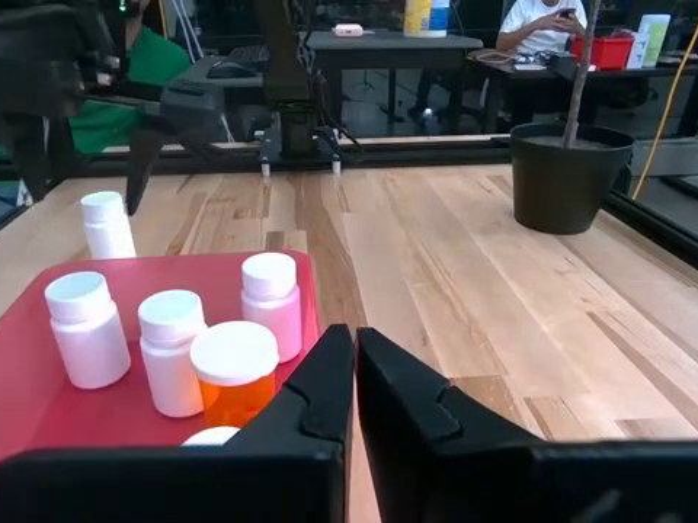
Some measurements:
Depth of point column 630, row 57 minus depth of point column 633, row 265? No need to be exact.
2.18 m

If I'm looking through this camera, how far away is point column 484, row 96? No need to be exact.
3.43 m

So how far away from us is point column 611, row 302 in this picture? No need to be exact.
0.42 m

